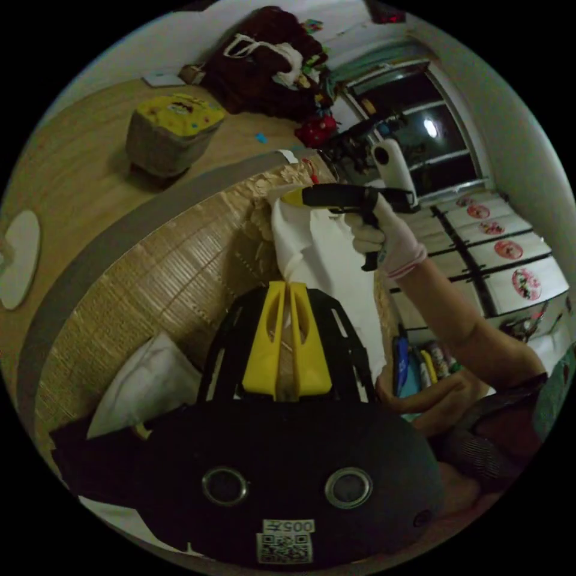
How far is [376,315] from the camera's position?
3.143 feet

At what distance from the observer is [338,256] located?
666mm

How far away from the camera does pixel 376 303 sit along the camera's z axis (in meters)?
1.040

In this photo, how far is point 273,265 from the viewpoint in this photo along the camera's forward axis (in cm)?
41.7

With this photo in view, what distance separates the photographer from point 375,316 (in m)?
0.936

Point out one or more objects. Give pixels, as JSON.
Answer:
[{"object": "mat", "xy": [174, 282]}]

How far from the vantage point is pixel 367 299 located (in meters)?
0.865
